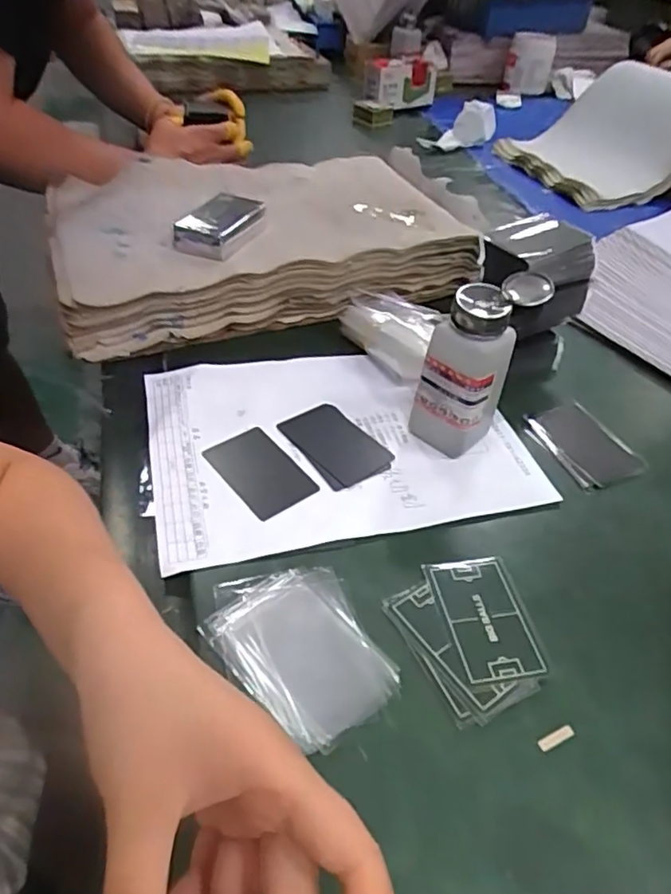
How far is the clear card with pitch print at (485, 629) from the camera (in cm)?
37.9
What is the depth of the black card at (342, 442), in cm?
49.3
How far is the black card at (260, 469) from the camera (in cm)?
46.0
